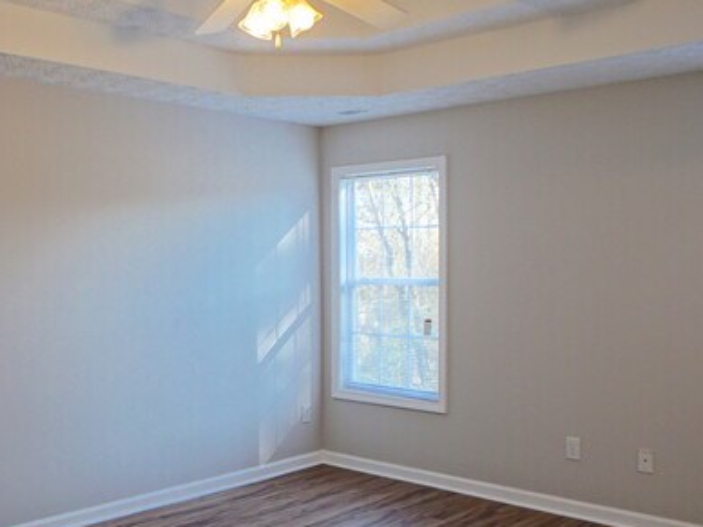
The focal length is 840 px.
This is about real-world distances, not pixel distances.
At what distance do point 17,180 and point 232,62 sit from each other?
1453 mm

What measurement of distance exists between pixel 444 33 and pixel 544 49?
1.72ft

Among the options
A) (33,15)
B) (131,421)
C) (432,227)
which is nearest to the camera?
(33,15)

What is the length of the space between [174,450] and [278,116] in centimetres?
224

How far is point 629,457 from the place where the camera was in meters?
4.81

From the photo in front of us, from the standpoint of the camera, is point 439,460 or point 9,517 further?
point 439,460

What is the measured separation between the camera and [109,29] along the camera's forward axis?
413 centimetres

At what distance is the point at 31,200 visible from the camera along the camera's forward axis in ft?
13.8

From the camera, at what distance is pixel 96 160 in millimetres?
4536

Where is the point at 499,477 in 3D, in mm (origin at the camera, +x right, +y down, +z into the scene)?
(865, 1292, 5259)

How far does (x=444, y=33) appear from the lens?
15.2 feet

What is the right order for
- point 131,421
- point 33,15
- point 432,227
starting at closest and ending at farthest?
point 33,15 < point 131,421 < point 432,227

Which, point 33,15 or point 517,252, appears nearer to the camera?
point 33,15

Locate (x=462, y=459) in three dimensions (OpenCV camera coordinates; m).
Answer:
(0.67, 1.22, 5.40)

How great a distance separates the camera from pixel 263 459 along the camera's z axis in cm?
557

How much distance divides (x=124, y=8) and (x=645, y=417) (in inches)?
134

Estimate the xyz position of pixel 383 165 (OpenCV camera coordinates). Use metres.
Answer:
(0.19, -0.65, 5.75)

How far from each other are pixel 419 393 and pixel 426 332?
0.41 metres

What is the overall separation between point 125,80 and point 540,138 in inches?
95.0

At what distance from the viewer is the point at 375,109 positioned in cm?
542

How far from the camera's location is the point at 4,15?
369cm

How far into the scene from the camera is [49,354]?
4.31 metres

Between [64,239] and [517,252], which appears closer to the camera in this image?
[64,239]
